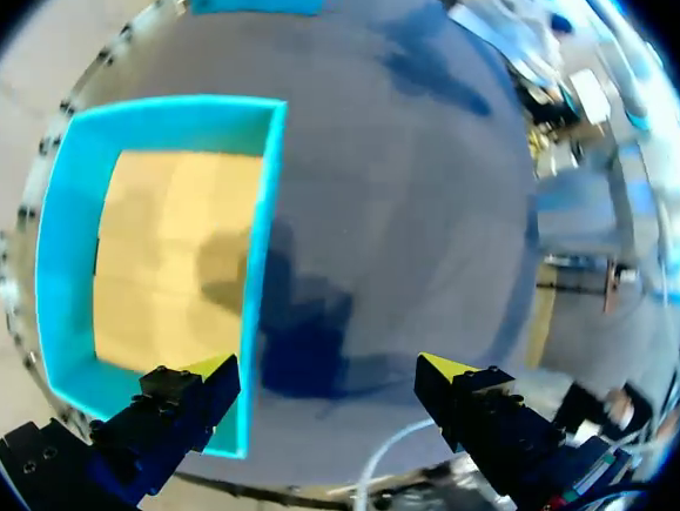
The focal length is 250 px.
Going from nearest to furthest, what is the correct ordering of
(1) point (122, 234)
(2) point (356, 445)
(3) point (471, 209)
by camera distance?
(1) point (122, 234), (2) point (356, 445), (3) point (471, 209)

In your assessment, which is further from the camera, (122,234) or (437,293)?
(437,293)

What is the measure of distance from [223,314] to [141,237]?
172 millimetres

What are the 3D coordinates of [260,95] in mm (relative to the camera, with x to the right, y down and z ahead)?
(-128, -266, 335)

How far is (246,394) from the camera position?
0.628 ft

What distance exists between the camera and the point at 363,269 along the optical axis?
14.57 inches

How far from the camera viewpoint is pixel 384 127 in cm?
38.9

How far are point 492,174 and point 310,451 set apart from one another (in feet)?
2.201

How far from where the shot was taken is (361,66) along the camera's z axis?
15.19 inches

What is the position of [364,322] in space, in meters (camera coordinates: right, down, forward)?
(0.038, 0.102, 0.369)

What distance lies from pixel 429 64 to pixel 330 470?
910mm

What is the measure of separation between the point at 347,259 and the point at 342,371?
17.6cm

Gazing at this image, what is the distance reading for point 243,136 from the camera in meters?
0.265

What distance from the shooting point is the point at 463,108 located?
45.0 cm

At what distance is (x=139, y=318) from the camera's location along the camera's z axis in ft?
0.893

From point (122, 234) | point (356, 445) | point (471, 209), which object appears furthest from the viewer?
point (471, 209)

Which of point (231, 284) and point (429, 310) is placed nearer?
point (231, 284)

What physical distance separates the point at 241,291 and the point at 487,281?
1.493 feet

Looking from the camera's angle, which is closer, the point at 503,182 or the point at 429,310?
the point at 429,310

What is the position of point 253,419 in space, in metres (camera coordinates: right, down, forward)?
(-0.137, 0.263, 0.317)

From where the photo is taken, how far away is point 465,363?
16.78 inches

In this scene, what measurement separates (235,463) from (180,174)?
1.644ft

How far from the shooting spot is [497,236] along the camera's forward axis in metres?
0.453
